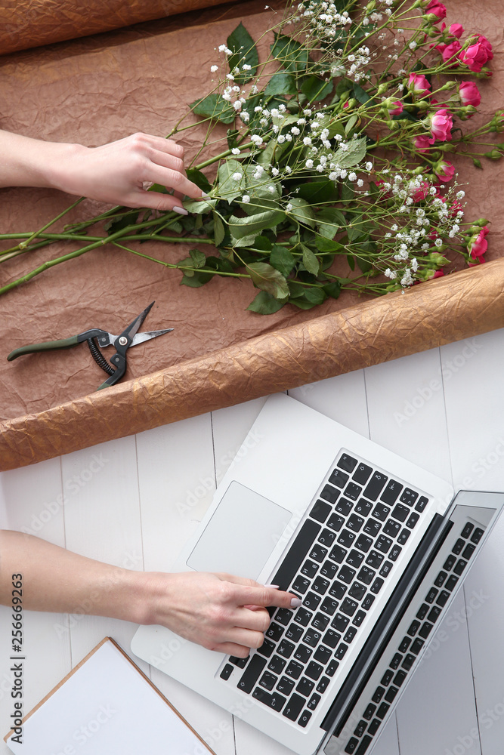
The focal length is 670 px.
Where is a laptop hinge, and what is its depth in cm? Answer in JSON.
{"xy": [387, 625], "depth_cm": 66.4}
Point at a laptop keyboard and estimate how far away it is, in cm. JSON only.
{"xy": [329, 587], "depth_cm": 70.5}
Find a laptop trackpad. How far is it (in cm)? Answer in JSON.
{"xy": [239, 534], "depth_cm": 72.6}
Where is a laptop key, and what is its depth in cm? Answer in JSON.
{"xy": [296, 554], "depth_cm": 71.2}
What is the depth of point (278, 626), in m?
0.70
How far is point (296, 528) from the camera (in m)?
0.72
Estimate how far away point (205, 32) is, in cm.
77.2
